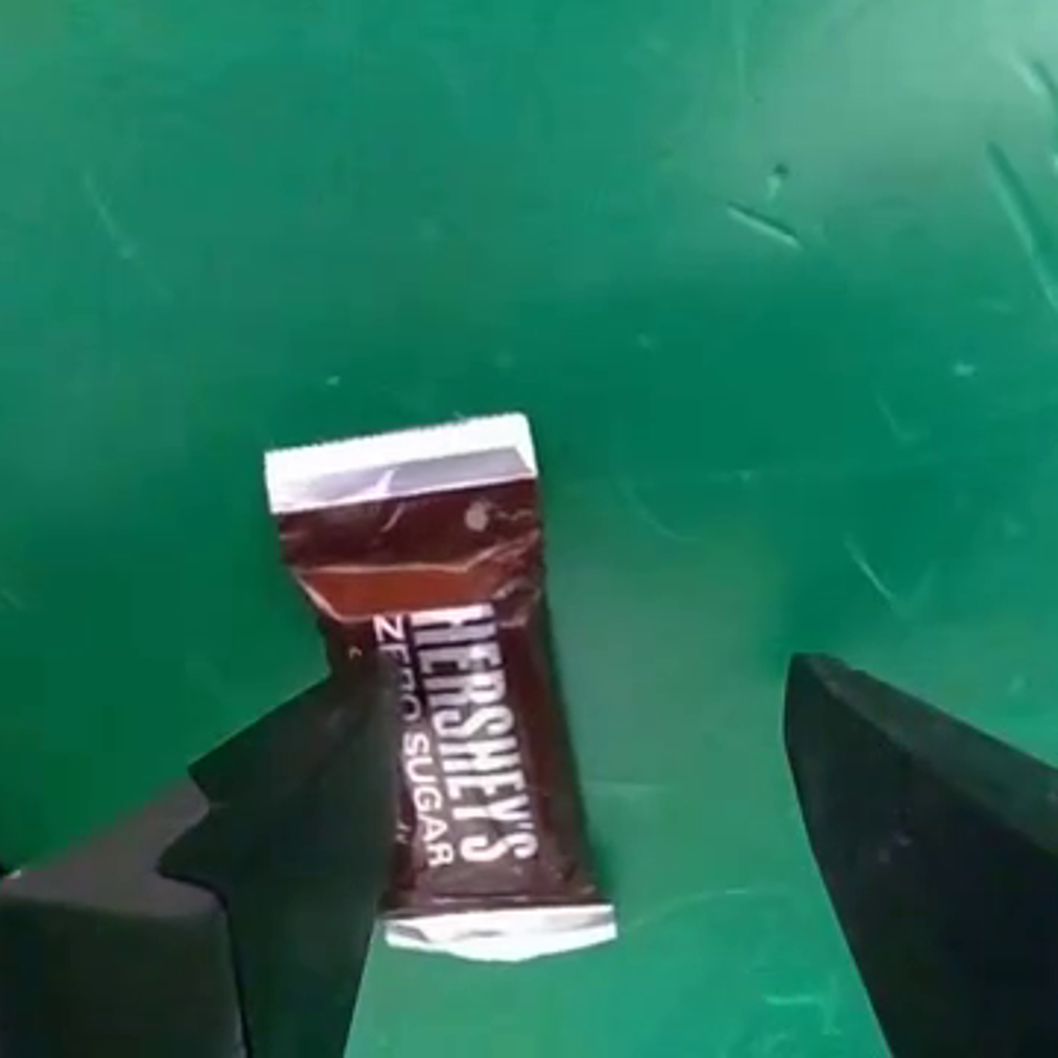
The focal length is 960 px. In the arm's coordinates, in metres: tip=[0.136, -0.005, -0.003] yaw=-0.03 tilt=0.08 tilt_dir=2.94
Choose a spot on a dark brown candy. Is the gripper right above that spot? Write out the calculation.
Dark brown candy: pixel (442, 721)
Where the gripper would land: (608, 660)
Error right in the image: about -0.019 m
Error up in the image: about -0.004 m
Image right, in the arm's axes = (cos(yaw), sin(yaw)) = (cos(-0.03), sin(-0.03)) = (1.000, -0.030)
Image up, in the arm's axes = (-sin(yaw), cos(yaw)) = (0.030, 1.000)
Move = error right * image right + error up * image up = -0.019 * (1.000, -0.030) + (-0.004) * (0.030, 1.000) = (-0.019, -0.003) m
Goal = tip + move = (0.136, -0.005) + (-0.019, -0.003) = (0.117, -0.008) m
Distance to move = sqrt((-0.019)^2 + (-0.003)^2) = 0.019 m
Lined up (within 0.02 m)? 0.019 < 0.02, so yes
